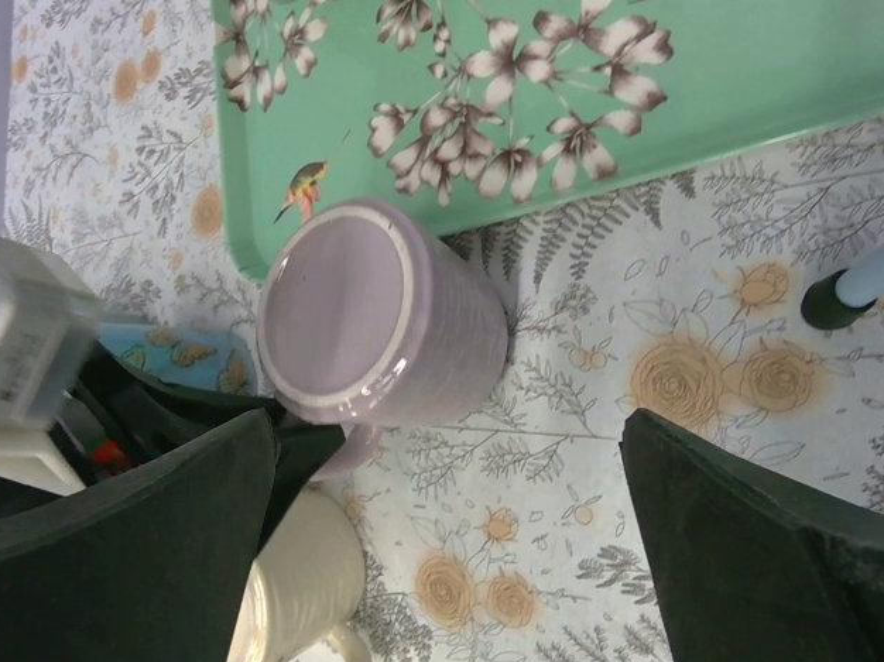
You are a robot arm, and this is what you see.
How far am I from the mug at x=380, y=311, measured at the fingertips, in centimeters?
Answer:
10.7
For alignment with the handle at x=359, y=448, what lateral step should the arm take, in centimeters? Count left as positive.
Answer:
5.0
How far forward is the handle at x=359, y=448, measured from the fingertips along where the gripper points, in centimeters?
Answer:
9.2
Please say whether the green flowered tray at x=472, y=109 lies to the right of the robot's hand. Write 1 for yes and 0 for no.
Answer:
1
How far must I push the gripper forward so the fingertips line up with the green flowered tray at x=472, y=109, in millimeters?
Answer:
230
